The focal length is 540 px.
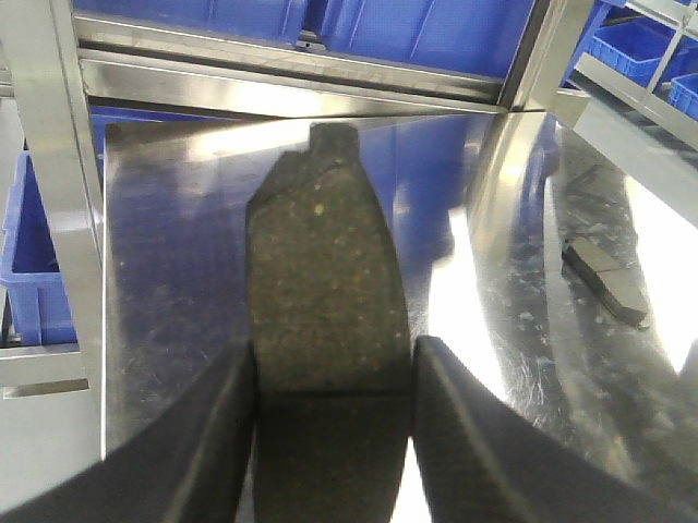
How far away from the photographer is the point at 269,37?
29.42 inches

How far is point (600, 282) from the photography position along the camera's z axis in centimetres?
49.0

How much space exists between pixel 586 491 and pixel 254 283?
0.067 metres

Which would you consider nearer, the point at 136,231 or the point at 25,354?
the point at 136,231

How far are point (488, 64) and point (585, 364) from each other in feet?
1.812

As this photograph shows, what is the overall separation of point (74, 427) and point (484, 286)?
93.5 cm

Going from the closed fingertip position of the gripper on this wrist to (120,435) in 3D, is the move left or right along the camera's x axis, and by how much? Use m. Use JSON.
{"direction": "left", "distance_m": 0.131}

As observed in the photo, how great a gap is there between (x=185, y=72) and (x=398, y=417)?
565 millimetres

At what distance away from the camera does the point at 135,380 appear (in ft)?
1.166

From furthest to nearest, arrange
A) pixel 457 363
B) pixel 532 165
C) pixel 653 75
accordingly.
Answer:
pixel 653 75
pixel 532 165
pixel 457 363

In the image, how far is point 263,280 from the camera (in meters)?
0.108

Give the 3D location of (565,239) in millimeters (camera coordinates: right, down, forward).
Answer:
(234, 1, 553)

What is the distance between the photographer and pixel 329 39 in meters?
0.743

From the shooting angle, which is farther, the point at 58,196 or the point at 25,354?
the point at 25,354

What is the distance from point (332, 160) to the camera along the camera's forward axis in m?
0.110

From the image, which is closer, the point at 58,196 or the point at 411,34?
the point at 58,196

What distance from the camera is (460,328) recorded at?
433mm

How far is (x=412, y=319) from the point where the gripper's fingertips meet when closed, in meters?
0.320

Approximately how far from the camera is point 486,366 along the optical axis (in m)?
0.408

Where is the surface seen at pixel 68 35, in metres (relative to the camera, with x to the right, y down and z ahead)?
(-0.259, -0.196, 0.523)

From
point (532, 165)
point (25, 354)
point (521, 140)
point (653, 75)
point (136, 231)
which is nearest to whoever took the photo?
point (136, 231)

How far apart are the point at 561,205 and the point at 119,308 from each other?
46.9 centimetres

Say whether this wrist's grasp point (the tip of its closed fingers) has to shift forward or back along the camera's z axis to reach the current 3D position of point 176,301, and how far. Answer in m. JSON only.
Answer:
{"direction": "forward", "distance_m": 0.292}

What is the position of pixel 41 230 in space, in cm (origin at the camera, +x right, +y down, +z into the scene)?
(-53.9, -1.4, 99.1)

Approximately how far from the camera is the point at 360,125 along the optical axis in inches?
26.83

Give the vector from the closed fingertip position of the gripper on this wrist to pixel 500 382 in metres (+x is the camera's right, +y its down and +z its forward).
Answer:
(0.120, 0.077, 0.277)

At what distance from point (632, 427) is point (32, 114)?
2.002 feet
